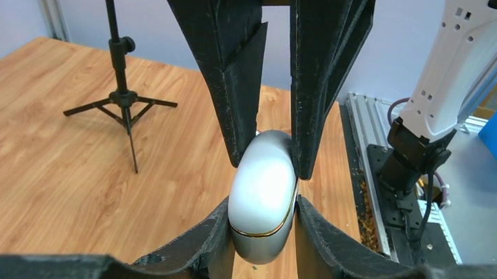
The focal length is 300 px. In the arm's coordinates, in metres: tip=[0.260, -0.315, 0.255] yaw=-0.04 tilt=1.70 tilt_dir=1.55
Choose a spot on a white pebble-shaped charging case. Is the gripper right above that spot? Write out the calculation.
White pebble-shaped charging case: at (263, 195)
Going straight down, the gripper lands at: (266, 201)
Offset right in the image ≈ -0.007 m
Offset up in the image ≈ -0.026 m, ignoring height (the point only appears above the landing spot because of the viewpoint)
Image right, in the arm's axes = (cos(yaw), sin(yaw)) = (cos(-0.04), sin(-0.04)) = (0.999, -0.040)
Image up, in the arm's axes = (-sin(yaw), cos(yaw)) = (0.040, 0.999)
Move = offset right × image right + offset up × image up = -0.007 × (0.999, -0.040) + (-0.026) × (0.040, 0.999) = (-0.008, -0.026) m
Goal = tip + move = (0.260, -0.315) + (-0.008, -0.026) = (0.252, -0.341) m
Length of the move = √((-0.008)² + (-0.026)²) = 0.027 m
Lined up (within 0.02 m)? 0.027 ≥ 0.02, so no
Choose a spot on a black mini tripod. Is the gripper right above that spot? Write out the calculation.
Black mini tripod: at (122, 101)
Going straight down, the gripper lands at: (266, 201)
Offset right in the image ≈ -0.207 m
Offset up in the image ≈ 0.312 m
Image right, in the arm's axes = (cos(yaw), sin(yaw)) = (cos(-0.04), sin(-0.04)) = (0.999, -0.040)
Image up, in the arm's axes = (-sin(yaw), cos(yaw)) = (0.040, 0.999)
Move = offset right × image right + offset up × image up = -0.207 × (0.999, -0.040) + 0.312 × (0.040, 0.999) = (-0.194, 0.320) m
Goal = tip + move = (0.260, -0.315) + (-0.194, 0.320) = (0.066, 0.005) m
Length of the move = √((-0.194)² + 0.320²) = 0.374 m
Lined up (within 0.02 m)? 0.374 ≥ 0.02, so no
